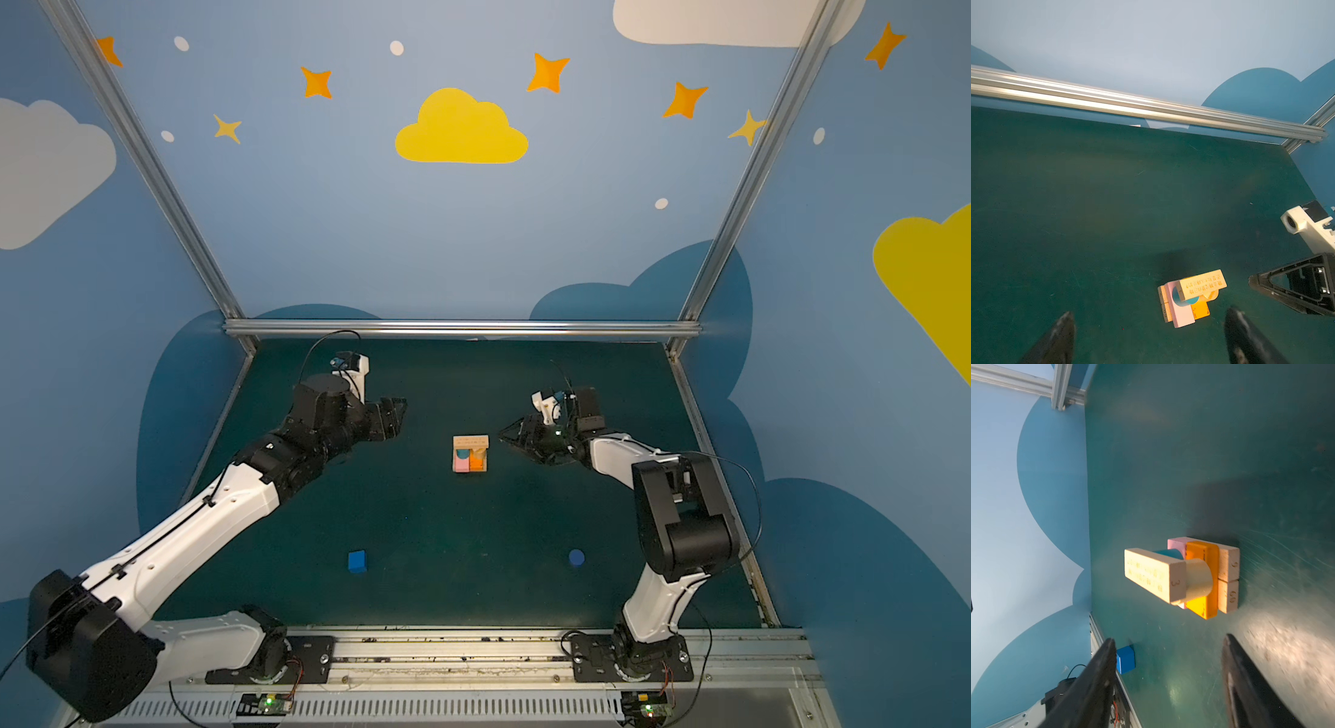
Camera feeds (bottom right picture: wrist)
Query: lateral offset of the top bar located at (1154, 573) from the gripper fingers? I need it in centimeters.
Result: left: 0.5 cm
Query: Does the direction the gripper faces take it within 2 cm of the tan cylinder located at (1198, 580)? True or false?
Result: false
Query: Measure the gap from the fingertips to the orange bar located at (1205, 552). I need it in centimeters.
Result: 8.5 cm
Query: Report the distance the tan cylinder located at (1198, 580) lies ahead of the fingertips along the gripper's heading. I need it in centimeters.
Result: 6.0 cm
